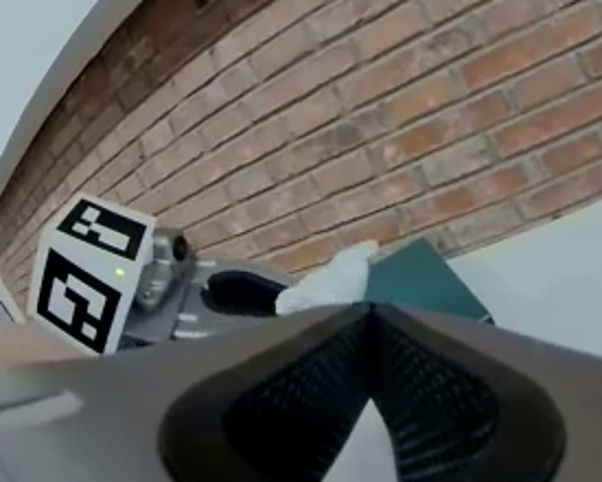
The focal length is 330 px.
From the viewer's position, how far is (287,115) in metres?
0.55

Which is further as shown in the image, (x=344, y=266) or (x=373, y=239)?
(x=373, y=239)

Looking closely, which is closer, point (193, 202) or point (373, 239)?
point (373, 239)

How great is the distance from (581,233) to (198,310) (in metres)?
0.50

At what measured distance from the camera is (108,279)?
186 millimetres

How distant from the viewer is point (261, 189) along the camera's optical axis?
653 mm

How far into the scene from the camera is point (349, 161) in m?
0.55

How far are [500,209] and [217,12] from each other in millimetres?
613

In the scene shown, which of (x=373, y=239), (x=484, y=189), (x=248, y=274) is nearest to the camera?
(x=248, y=274)

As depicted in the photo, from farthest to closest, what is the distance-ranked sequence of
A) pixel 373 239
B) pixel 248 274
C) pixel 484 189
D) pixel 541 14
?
pixel 373 239, pixel 484 189, pixel 541 14, pixel 248 274

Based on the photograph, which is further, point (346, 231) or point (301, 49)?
point (346, 231)

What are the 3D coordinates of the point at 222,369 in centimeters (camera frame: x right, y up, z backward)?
(-1.6, -2.6, -7.1)

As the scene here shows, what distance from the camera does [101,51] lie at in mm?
674

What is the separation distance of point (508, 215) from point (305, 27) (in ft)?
1.53

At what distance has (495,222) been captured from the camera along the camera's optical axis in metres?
0.50

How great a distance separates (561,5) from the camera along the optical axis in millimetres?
288

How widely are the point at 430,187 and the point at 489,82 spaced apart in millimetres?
197

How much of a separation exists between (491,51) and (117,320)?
0.52m

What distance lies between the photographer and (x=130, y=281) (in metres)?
0.19

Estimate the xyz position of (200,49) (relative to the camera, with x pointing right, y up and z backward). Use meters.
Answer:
(-0.208, 0.349, -0.561)

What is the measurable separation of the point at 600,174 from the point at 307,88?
512mm

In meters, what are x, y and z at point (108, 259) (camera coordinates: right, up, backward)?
(-0.114, -0.015, -0.195)

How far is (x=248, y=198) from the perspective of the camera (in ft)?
2.23
